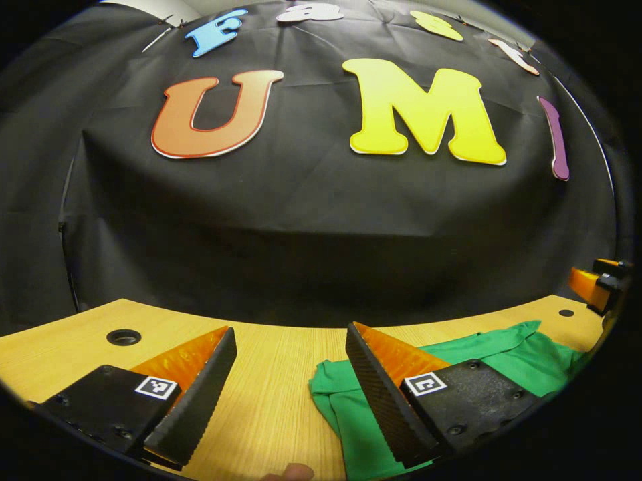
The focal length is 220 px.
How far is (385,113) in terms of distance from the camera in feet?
1.148

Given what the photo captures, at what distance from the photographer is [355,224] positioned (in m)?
0.365

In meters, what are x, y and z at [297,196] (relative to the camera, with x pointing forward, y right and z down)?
(0.359, -0.038, -0.085)

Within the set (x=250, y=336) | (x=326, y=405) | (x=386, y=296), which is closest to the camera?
(x=326, y=405)

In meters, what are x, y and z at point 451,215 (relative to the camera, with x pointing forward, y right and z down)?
(0.373, 0.263, -0.057)

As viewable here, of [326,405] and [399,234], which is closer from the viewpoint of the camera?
[326,405]

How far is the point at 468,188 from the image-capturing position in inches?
14.38

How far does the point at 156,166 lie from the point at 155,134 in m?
0.096

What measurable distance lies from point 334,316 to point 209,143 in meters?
0.449

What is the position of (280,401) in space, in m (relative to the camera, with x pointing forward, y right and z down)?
(0.172, -0.038, 0.206)

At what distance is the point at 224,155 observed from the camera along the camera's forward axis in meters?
0.343

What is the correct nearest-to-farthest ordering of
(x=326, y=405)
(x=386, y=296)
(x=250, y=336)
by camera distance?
(x=326, y=405), (x=250, y=336), (x=386, y=296)

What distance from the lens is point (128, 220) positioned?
33.4 centimetres

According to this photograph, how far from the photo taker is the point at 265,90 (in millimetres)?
327

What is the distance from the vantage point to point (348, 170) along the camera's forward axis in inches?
14.08

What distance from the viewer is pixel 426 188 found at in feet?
1.193

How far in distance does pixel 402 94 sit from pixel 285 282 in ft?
1.693

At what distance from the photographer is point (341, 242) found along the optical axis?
14.82 inches

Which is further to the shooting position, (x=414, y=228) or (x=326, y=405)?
(x=414, y=228)

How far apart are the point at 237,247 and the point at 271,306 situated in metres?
0.144

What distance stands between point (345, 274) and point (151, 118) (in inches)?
23.75

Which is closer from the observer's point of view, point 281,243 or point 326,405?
point 326,405

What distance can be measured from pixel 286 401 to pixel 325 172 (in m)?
0.389
